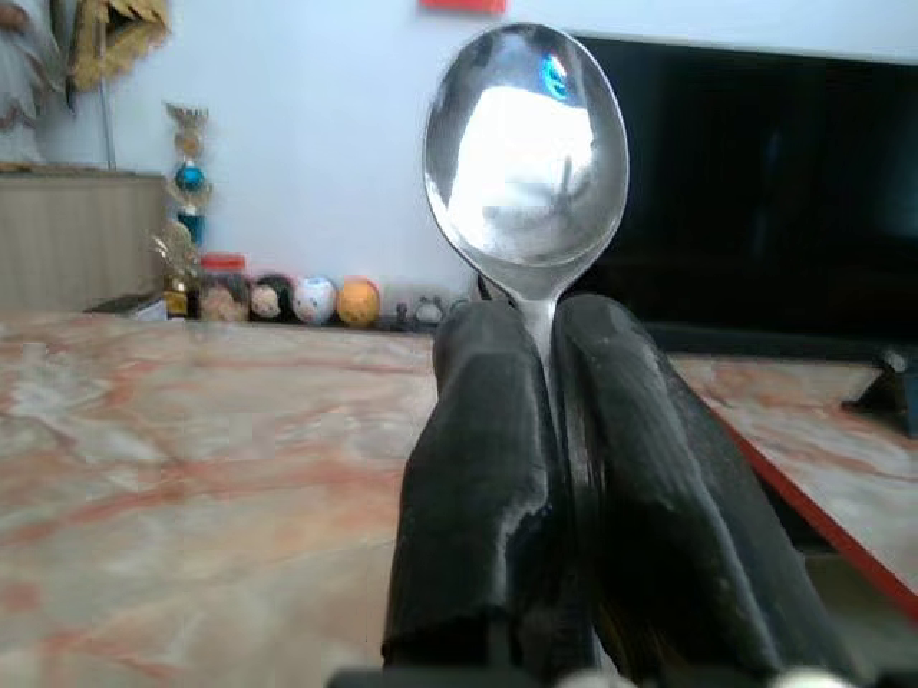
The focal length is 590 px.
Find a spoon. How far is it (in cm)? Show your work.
Location: (524, 136)
Opposite edges: (424, 184), (609, 243)
Span in pixels = √((609 − 424)² + (243 − 184)²) = 194 px
Physical span ≈ 3.7 cm
Depth = focal length × physical span ÷ span in pixels = 590 × 3.7 ÷ 194 = 11.3 cm
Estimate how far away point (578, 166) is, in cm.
11.4
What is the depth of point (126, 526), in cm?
35.1
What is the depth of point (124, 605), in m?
0.289
